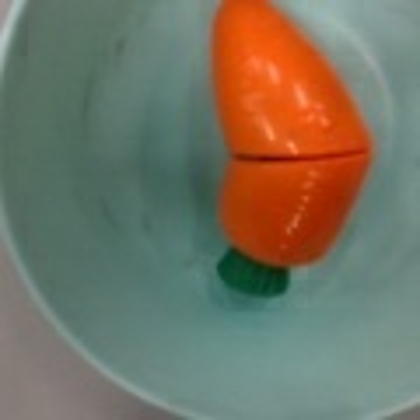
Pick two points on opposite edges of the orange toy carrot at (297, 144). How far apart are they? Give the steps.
True span ≈ 3.3 cm
Endpoints: (231, 147), (367, 142)
Apparent span = √((367 - 231)² + (147 - 142)²) = 136 px
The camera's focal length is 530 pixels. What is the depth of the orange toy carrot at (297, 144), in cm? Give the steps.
Depth = focal length · true span / apparent span = 530 · 3.3 / 136 = 12.9 cm
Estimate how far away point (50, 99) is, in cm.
12.1
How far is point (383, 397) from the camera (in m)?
0.132
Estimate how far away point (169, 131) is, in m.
0.148
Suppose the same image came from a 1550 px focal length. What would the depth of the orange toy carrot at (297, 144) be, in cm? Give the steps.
Depth = focal length · true span / apparent span = 1550 · 3.3 / 136 = 37.6 cm
